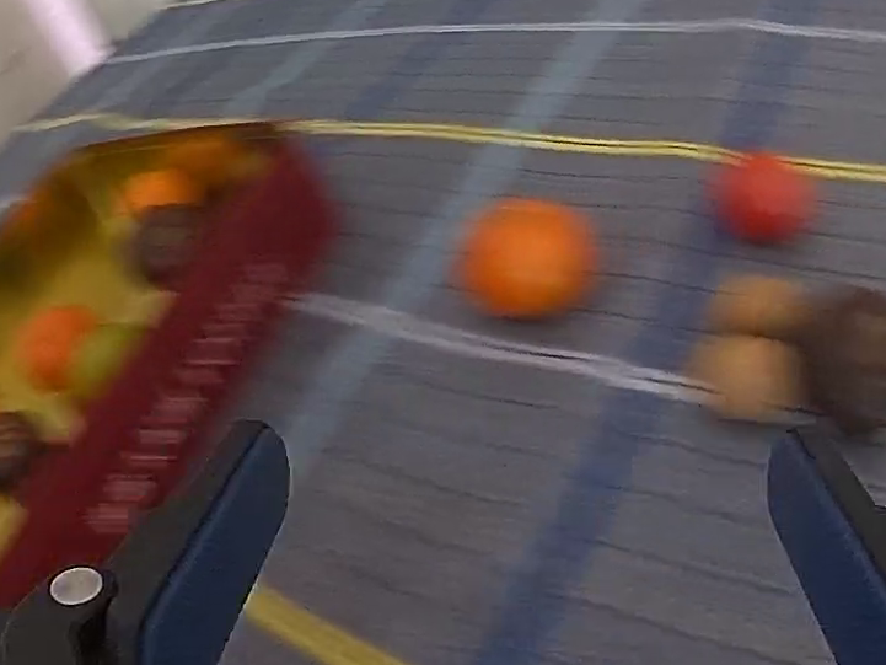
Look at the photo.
the red tomato-like fruit located at (763, 200) - width ... 34 millimeters
depth to the red tomato-like fruit located at (763, 200) ... 237 millimeters
the dark brown fruit located at (865, 350) z-depth ... 174 millimeters
the dark brown fruit located at (865, 350) ↔ the red tomato-like fruit located at (763, 200) distance ... 75 millimeters
